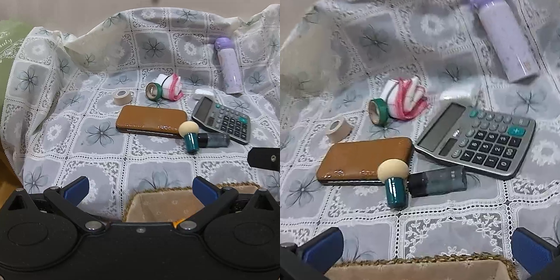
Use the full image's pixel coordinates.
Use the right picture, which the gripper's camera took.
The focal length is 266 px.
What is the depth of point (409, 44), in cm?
48.2
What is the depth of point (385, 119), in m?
0.467
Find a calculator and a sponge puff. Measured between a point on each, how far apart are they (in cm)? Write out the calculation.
Calculator: at (479, 140), depth ~ 35.6 cm
Sponge puff: at (392, 170), depth ~ 31.7 cm
Gap in the image plane ~ 12.0 cm
Depth gap = 35.6 - 31.7 = 3.9 cm
Distance = sqrt(gap in the image plane**2 + depth gap**2) = sqrt(12.0**2 + 3.9**2) = 12.6 cm
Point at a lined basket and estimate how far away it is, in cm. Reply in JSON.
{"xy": [423, 277], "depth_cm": 26.1}
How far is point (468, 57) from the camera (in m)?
0.484
